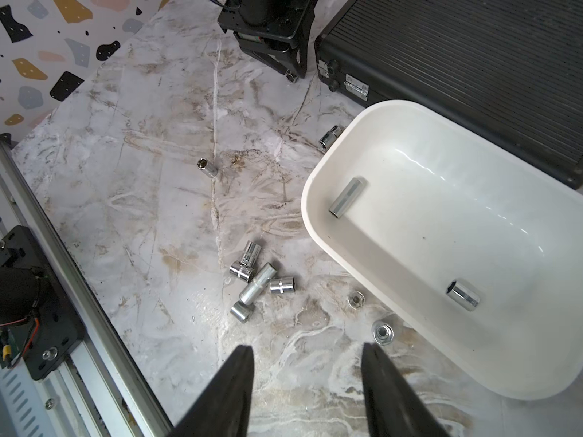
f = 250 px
(1) Depth to the storage box seen at (455,227), please.
Solution: 10.0 inches
(2) Depth to the long socket seen at (347,198), please.
Solution: 11.2 inches
(3) Depth to the short socket seen at (463,295), please.
Solution: 8.9 inches
(4) Depth to the nut seen at (382,332), please.
Solution: 9.4 inches
(5) Depth to the spot at pixel (116,78), please.
Solution: 17.1 inches
(6) Depth to the spot at pixel (42,262), please.
Solution: 14.0 inches
